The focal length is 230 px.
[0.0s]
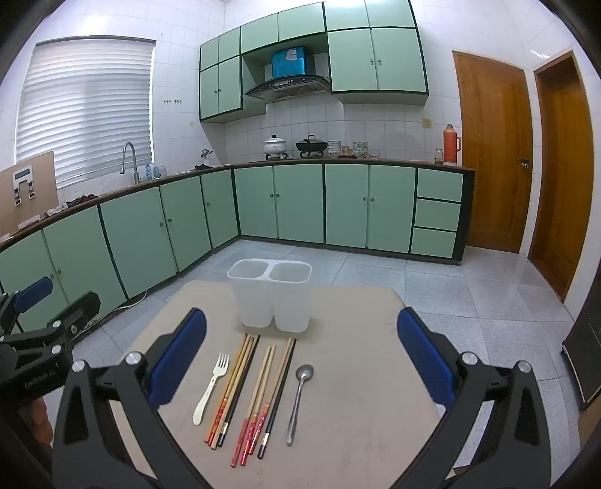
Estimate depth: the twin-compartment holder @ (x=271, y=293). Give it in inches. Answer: 15.9 inches
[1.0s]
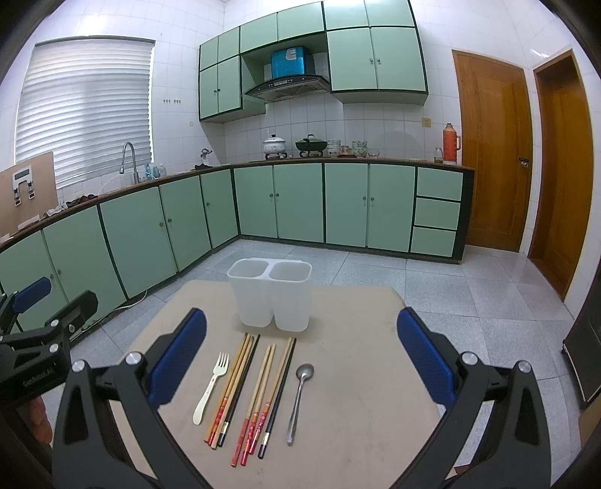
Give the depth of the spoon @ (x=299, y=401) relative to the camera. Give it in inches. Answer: 11.3 inches
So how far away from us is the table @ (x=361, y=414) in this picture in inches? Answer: 10.1 inches
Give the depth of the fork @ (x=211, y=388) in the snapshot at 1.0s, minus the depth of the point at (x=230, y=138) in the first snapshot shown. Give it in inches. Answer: -90.9 inches
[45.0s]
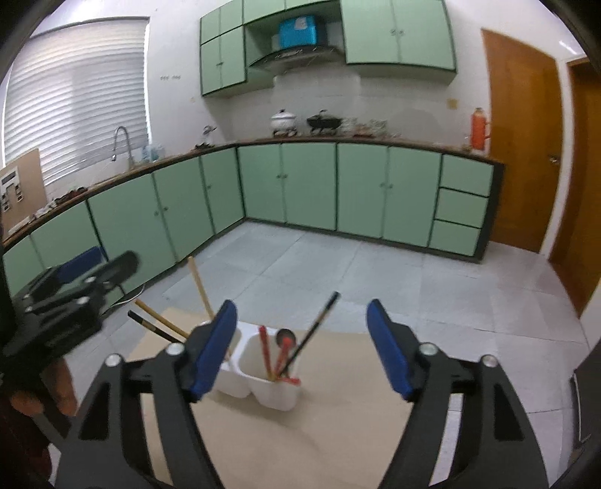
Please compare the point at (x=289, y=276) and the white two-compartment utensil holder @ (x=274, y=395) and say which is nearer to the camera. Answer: the white two-compartment utensil holder @ (x=274, y=395)
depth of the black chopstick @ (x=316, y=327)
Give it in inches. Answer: 9.6 inches
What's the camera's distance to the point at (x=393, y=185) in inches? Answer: 57.3 inches
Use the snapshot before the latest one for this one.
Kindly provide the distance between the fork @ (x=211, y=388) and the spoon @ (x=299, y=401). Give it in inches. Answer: 5.6 inches
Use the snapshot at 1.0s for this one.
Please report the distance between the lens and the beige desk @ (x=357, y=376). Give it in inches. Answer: 12.6 inches
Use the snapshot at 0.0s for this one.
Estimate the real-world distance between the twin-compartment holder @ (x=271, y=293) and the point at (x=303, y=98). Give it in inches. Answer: 92.8 inches
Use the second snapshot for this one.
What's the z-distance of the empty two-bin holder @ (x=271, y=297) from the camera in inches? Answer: 16.2 inches
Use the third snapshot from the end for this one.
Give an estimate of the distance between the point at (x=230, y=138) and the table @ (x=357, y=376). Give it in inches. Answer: 116.5 inches
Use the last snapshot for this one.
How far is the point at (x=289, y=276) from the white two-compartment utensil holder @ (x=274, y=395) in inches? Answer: 46.9 inches
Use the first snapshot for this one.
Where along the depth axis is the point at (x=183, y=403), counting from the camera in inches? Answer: 10.5 inches
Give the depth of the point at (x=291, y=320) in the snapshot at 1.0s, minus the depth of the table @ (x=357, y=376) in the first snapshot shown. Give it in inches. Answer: 3.8 inches
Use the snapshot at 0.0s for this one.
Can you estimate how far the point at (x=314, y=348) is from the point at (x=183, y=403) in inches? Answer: 9.9 inches
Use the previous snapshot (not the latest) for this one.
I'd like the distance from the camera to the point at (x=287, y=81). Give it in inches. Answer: 65.1 inches
